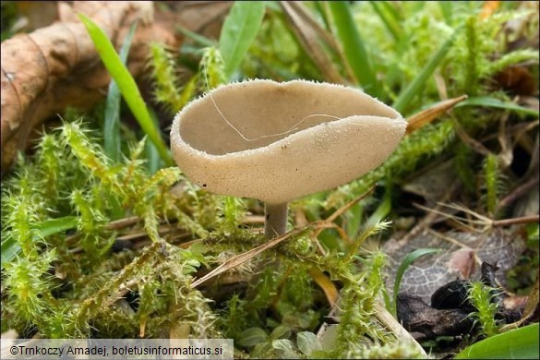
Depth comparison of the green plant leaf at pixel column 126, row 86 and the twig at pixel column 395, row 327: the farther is the green plant leaf.
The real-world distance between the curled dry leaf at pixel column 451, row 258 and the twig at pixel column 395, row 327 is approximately 3cm.
